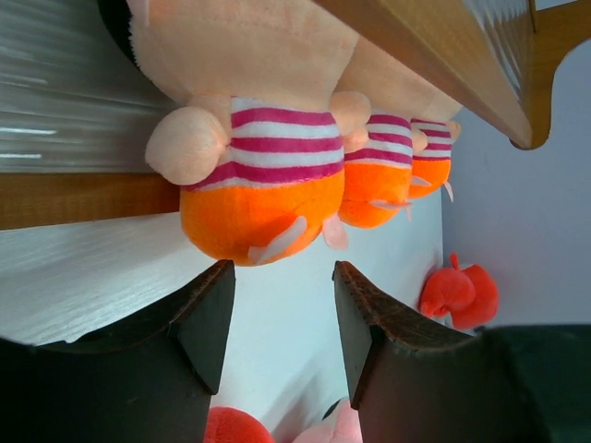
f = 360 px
The camera depth at the spot at pixel (127, 76) is 7.1 inches.
The spot at pixel (515, 136) and the spot at pixel (321, 287) sit about 8.2 inches from each other.
Going straight from the spot at pixel (270, 351) to the spot at pixel (127, 214) covers 6.6 inches.
The spot at pixel (321, 287) lies at roughly 13.7 inches from the camera.
The spot at pixel (515, 136) sits deeper in the scene than the spot at pixel (127, 214), by 4.4 inches.
The vector from the spot at pixel (127, 76) to the spot at pixel (138, 371) has a length of 6.6 inches.
Of the spot at pixel (270, 351) and the spot at pixel (138, 371), the one in front from the camera's view is the spot at pixel (138, 371).
